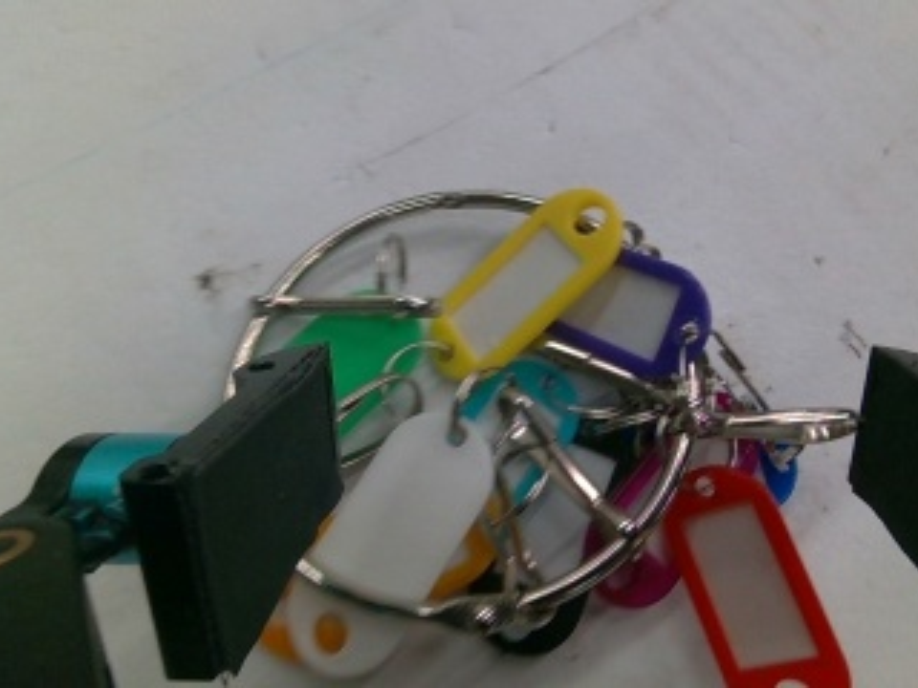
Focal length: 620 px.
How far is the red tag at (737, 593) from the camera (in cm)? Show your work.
Physical size ~ 2.1 cm
Edge pixels: (695, 612), (803, 564)
Size in the image = sqrt((803 - 695)**2 + (612 - 564)**2) = 118 px
Depth = focal length * physical size / size in the image = 620 * 2.1 / 118 = 11.0 cm
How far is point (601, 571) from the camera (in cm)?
10.4
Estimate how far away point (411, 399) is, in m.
0.124
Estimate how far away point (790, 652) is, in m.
0.108
